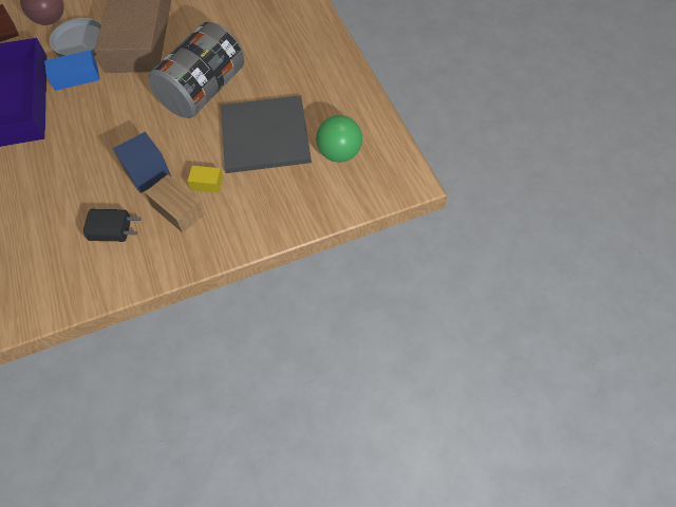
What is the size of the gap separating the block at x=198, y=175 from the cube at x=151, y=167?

3 cm

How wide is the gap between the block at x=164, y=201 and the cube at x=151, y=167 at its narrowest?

2 cm

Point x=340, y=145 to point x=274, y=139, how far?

10 cm

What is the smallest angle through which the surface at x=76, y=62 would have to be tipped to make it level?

0 deg

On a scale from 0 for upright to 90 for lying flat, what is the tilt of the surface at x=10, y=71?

90 deg

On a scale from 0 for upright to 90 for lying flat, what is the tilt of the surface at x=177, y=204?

90 deg

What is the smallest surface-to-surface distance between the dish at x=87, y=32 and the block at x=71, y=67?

1 cm

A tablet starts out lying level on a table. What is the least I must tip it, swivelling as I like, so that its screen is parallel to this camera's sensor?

30 deg

